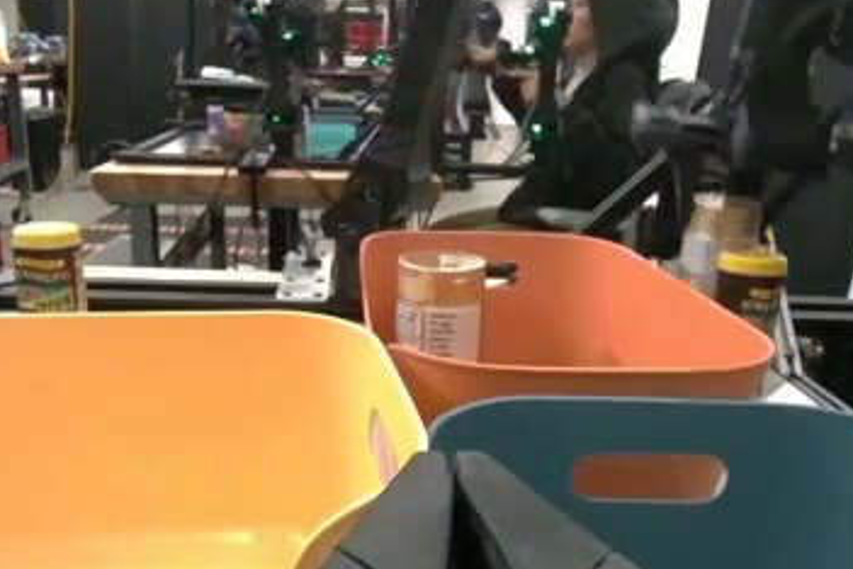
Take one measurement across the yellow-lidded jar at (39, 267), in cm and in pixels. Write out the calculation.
True size ≈ 4.7 cm
Edge pixels: (16, 269), (79, 264)
Size in pixels = √((79 − 16)² + (269 − 264)²) = 63 px
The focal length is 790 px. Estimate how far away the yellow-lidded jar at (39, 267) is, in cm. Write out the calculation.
Depth = focal length × true size / size in pixels = 790 × 4.7 / 63 = 58.9 cm
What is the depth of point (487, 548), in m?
0.080
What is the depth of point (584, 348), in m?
0.609
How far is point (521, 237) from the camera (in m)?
0.616
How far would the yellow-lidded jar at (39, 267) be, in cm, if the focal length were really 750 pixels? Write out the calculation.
Depth = focal length × true size / size in pixels = 750 × 4.7 / 63 = 56.0 cm
